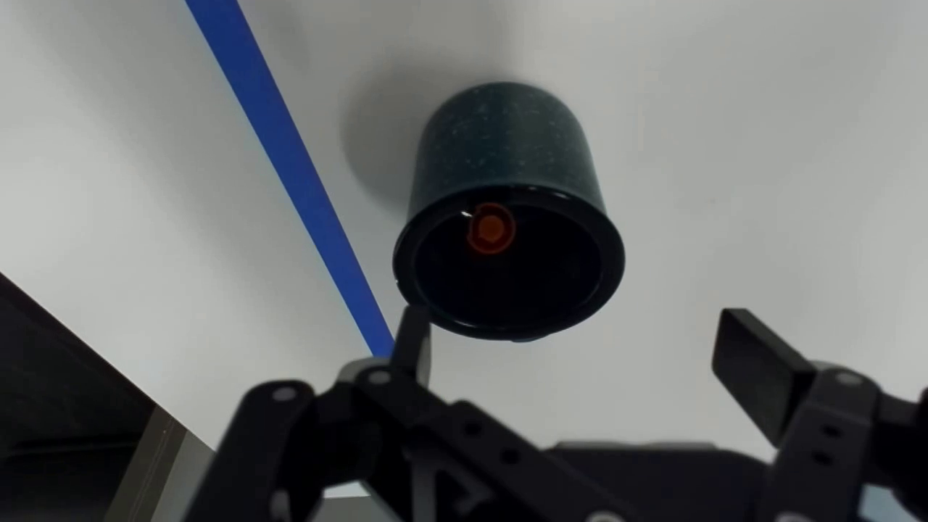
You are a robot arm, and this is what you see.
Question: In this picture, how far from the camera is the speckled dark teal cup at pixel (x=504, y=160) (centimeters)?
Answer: 22.2

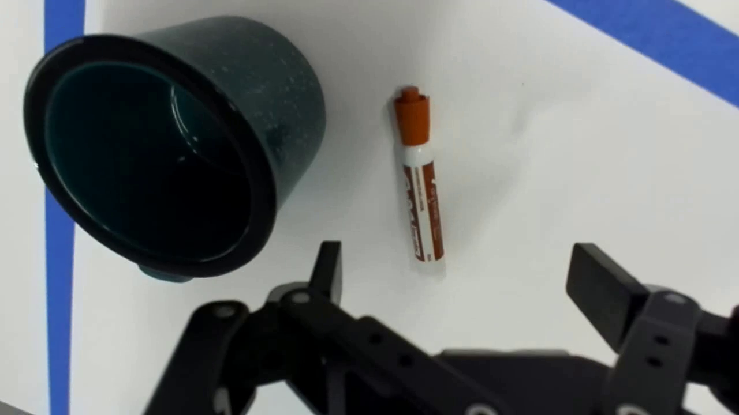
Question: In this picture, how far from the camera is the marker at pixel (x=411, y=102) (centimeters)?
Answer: 21.5

